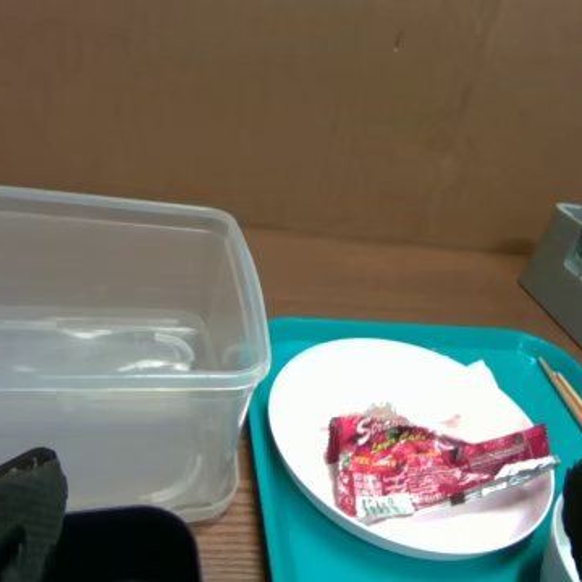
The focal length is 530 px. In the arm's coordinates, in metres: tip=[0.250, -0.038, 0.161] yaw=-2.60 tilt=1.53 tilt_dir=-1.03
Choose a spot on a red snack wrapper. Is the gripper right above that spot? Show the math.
Red snack wrapper: pixel (409, 469)
Where the gripper would land: below the image
Error right in the image ≈ 0.089 m
Error up in the image ≈ 0.155 m
Image right, in the arm's axes = (cos(yaw), sin(yaw)) = (cos(-2.60), sin(-2.60)) = (-0.857, -0.516)
Image up, in the arm's axes = (-sin(yaw), cos(yaw)) = (0.516, -0.857)
Move = error right * image right + error up * image up = 0.089 * (-0.857, -0.516) + 0.155 * (0.516, -0.857) = (0.004, -0.179) m
Goal = tip + move = (0.250, -0.038) + (0.004, -0.179) = (0.254, -0.217) m
Length of the move = sqrt(0.004^2 + (-0.179)^2) = 0.179 m
Lined up (within 0.02 m)? 0.179 >= 0.02, so no
